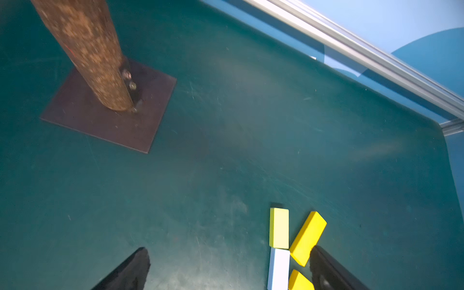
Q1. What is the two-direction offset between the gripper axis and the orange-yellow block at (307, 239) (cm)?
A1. Move the gripper 13.4 cm right and 16.3 cm down.

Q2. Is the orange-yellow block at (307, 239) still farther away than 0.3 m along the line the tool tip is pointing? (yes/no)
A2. No

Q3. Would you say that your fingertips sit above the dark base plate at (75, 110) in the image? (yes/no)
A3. No.

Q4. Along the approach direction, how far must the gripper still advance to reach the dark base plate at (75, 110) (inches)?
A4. 6.8 in more.

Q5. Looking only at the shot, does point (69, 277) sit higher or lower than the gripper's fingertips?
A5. In the shot, point (69, 277) appears lower than the gripper's fingertips.

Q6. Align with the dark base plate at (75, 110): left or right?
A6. Easy: left.

